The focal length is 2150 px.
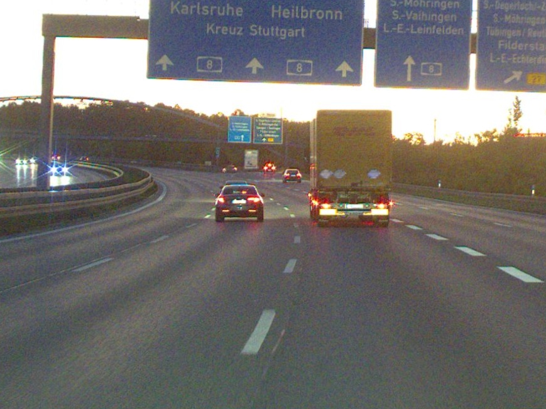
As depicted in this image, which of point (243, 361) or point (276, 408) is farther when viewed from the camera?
point (243, 361)

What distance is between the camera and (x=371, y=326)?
2299 cm

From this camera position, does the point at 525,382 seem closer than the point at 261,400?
No

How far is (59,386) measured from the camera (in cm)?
1625

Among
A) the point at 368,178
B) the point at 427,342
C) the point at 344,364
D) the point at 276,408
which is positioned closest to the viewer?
the point at 276,408

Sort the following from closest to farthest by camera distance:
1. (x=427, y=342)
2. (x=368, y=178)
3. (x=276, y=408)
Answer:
(x=276, y=408), (x=427, y=342), (x=368, y=178)

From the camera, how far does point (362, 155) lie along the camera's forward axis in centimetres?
7136

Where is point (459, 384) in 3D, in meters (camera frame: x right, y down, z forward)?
(1.42, 1.37, 16.40)

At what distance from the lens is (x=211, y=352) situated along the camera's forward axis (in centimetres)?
1924

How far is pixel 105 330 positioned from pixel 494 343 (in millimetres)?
4232

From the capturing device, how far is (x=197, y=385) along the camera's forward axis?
16.3 metres

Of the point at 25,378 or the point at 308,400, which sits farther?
the point at 25,378

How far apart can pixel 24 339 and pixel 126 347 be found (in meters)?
1.49

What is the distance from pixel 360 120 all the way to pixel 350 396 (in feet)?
184

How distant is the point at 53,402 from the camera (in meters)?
15.0

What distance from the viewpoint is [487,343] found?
67.6 feet

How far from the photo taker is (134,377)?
17.0 metres

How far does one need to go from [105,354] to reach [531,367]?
393 centimetres

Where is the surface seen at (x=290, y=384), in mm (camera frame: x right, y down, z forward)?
(133, 1356, 16285)

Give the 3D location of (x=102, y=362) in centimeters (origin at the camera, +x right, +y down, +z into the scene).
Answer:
(-145, 134, 1834)

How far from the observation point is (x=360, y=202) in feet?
235

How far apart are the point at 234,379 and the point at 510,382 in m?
2.14

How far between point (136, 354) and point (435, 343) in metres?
2.91
